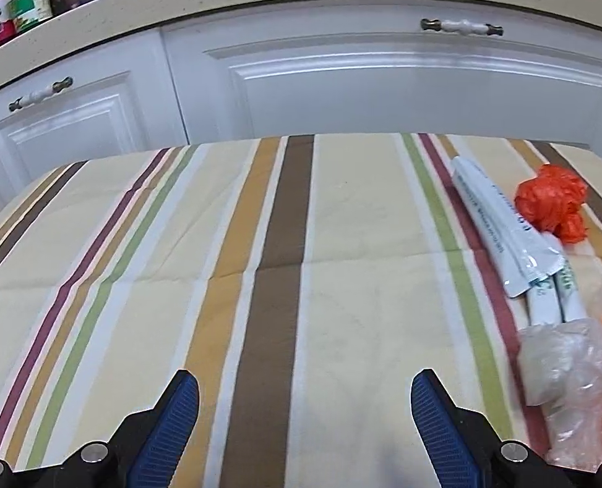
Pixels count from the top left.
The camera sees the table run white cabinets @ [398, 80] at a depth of forty-nine centimetres.
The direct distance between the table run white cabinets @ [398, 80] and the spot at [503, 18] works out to nineteen centimetres.
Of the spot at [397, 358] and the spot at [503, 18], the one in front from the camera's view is the spot at [397, 358].
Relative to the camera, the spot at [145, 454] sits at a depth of seven centimetres.
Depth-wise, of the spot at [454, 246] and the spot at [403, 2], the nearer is the spot at [454, 246].
